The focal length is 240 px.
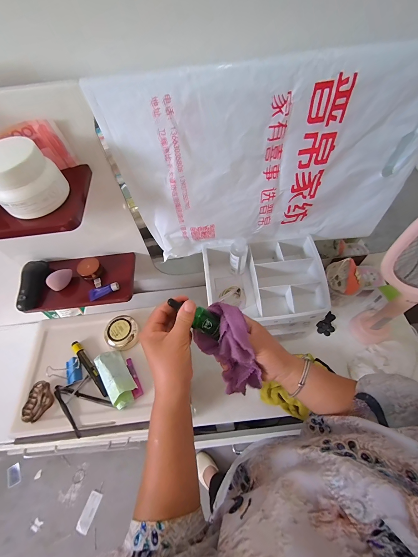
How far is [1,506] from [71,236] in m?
1.485

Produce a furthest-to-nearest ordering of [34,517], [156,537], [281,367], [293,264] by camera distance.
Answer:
[34,517], [293,264], [281,367], [156,537]

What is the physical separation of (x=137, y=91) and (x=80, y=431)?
1.837 ft

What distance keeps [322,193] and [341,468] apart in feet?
1.454

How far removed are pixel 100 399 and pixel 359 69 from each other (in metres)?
0.678

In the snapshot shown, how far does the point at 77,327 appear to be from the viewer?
0.540 meters

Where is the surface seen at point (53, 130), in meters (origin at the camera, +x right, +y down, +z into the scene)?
(-0.224, -0.213, 0.345)

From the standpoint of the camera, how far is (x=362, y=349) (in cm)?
65.4

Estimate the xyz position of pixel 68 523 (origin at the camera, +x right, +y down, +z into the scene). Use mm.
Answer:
(-626, 1096, 1071)

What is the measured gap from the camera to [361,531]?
0.653 feet

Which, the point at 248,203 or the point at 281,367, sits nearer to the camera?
the point at 281,367

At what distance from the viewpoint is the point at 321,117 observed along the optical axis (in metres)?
0.362

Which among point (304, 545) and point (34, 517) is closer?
point (304, 545)

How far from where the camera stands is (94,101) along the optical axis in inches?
12.85

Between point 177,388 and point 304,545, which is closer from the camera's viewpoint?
point 304,545

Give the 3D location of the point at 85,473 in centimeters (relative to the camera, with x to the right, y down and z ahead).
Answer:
(-60.0, 95.4, 117.1)

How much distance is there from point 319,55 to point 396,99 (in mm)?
137

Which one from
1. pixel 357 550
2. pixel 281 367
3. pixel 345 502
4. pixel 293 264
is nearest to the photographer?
pixel 357 550

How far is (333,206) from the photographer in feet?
1.706

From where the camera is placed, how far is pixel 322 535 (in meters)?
0.209

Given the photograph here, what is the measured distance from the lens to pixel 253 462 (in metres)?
0.357

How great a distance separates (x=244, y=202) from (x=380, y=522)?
44.7 centimetres

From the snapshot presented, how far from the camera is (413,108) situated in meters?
0.360
